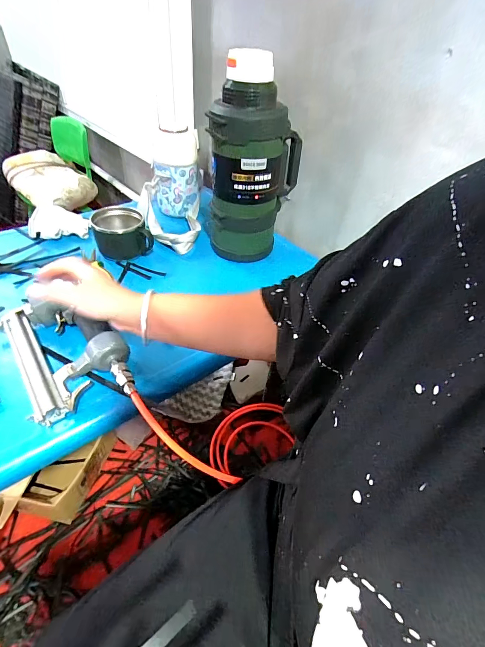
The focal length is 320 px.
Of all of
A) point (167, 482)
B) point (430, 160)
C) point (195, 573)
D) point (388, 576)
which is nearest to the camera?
point (388, 576)

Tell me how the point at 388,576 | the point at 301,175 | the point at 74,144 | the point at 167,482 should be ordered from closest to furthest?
the point at 388,576 < the point at 301,175 < the point at 167,482 < the point at 74,144

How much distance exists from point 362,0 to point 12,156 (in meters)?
1.800

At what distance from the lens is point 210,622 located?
0.272 meters

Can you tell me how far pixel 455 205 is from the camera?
175mm

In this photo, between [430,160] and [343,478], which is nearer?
[343,478]

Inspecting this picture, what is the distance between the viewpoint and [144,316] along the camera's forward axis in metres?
0.377

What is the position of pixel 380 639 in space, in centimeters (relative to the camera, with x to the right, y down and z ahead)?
(6.7, 15.2, 15.4)

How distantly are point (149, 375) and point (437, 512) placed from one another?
0.408 m

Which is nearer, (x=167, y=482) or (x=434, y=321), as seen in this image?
(x=434, y=321)

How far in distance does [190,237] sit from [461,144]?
1.771 ft

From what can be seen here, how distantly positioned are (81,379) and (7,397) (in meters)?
0.104

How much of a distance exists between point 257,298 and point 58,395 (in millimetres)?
286

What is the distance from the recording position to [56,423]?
0.416m

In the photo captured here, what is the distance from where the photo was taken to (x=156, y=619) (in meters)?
0.266

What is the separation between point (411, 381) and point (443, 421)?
30 millimetres

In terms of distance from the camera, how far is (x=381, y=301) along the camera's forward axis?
0.695 ft

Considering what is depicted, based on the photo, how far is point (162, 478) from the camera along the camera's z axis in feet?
2.784

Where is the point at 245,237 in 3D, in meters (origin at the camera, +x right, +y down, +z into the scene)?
(0.007, -0.186, 0.681)

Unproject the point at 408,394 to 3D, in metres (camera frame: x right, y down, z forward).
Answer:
(0.094, 0.040, 0.179)

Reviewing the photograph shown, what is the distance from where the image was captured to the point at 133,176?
1.486 m

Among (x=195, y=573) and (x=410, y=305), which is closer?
(x=410, y=305)

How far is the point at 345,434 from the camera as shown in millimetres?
211
